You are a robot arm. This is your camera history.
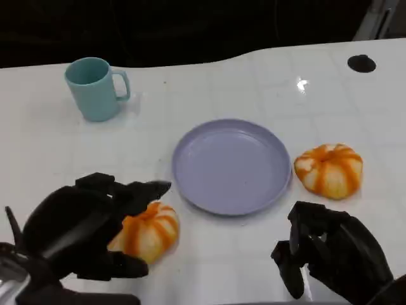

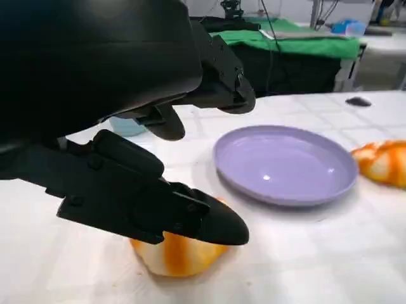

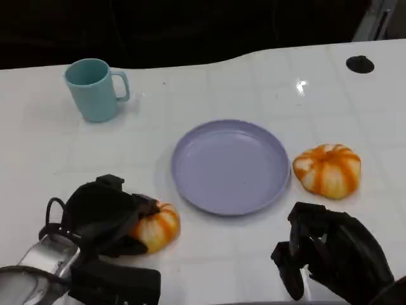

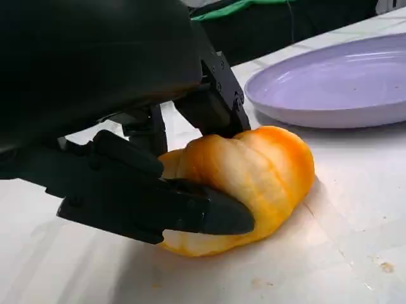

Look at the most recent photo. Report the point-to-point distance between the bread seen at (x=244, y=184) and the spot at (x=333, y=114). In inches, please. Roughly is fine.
4
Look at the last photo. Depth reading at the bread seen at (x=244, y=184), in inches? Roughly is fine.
4
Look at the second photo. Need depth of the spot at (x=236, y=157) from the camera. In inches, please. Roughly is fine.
15
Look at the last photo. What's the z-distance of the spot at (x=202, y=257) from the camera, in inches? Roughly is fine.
5
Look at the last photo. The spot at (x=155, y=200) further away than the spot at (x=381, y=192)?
no
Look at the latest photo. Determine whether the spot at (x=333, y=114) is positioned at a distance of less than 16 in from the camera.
yes
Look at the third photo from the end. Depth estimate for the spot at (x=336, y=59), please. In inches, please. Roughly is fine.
38
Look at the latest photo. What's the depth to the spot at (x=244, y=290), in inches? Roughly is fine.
4
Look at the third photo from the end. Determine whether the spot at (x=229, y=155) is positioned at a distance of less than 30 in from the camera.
yes
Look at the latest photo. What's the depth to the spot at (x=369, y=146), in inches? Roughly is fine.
6
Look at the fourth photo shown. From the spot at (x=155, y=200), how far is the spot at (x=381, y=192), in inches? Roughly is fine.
4
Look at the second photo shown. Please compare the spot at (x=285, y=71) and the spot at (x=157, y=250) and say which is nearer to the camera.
spot at (x=157, y=250)
